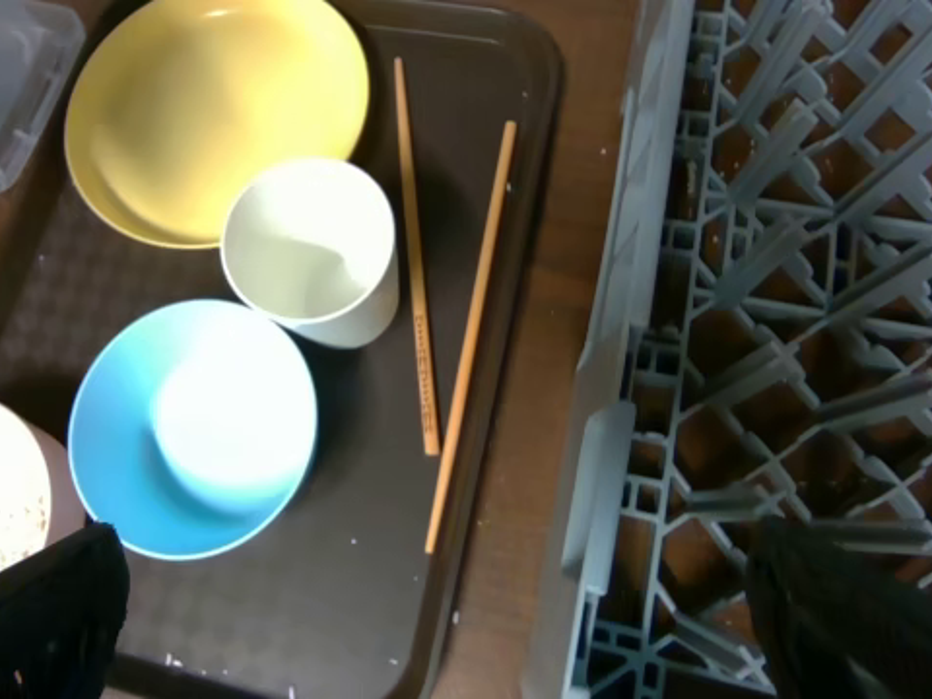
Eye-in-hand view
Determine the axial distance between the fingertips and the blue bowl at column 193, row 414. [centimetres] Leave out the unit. 21.9
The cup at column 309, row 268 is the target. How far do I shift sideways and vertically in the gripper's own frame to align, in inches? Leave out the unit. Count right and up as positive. -2.5, -1.3
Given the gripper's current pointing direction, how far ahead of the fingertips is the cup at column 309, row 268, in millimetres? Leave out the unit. 258
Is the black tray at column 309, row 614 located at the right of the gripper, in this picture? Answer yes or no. no
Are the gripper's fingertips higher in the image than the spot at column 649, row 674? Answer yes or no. yes
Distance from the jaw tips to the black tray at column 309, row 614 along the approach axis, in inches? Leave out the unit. 6.0
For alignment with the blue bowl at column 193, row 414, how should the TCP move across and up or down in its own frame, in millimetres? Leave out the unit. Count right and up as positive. -124, -102
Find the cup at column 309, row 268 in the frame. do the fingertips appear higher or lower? lower
